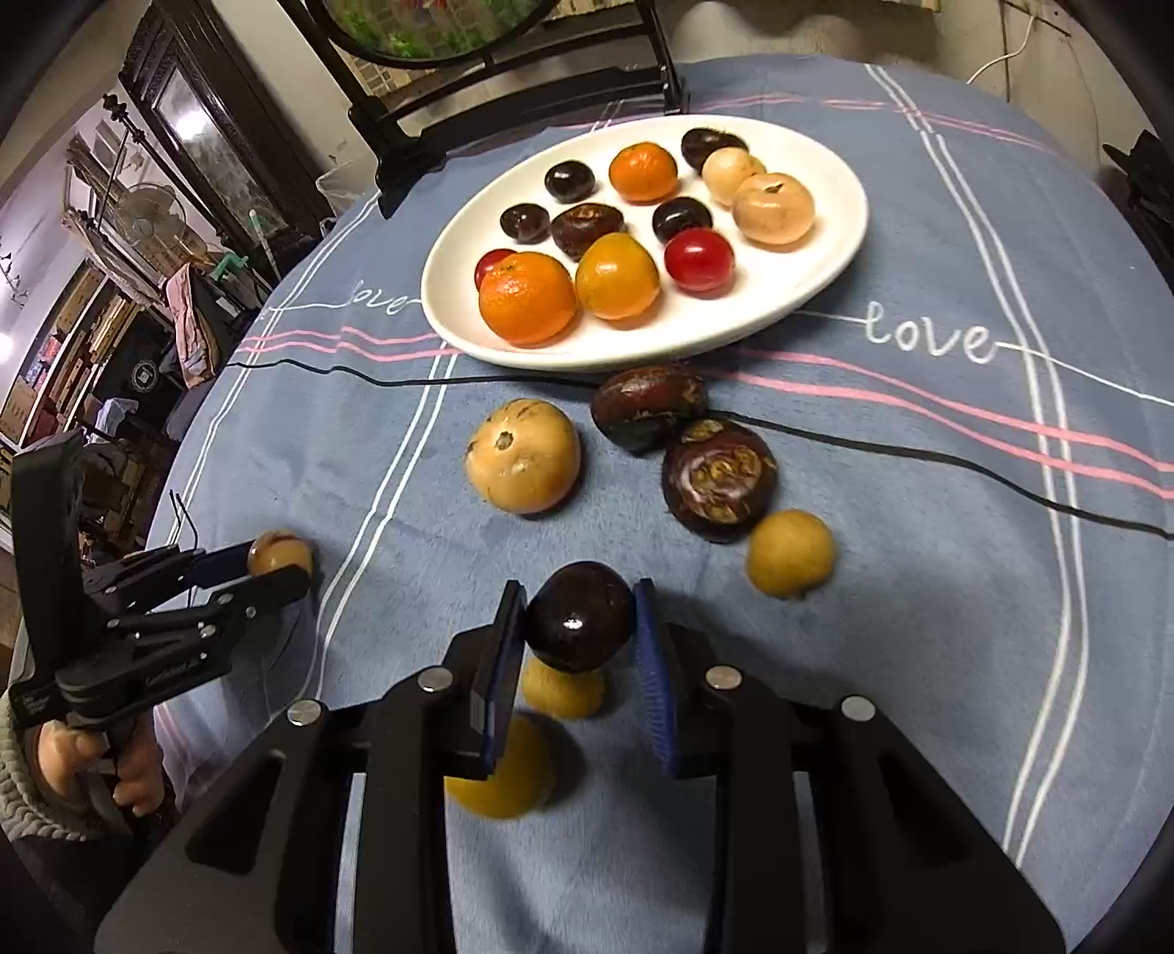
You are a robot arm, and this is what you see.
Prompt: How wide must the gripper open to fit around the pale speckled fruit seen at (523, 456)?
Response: ~0.045 meters.

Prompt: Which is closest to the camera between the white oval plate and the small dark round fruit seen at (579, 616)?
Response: The small dark round fruit.

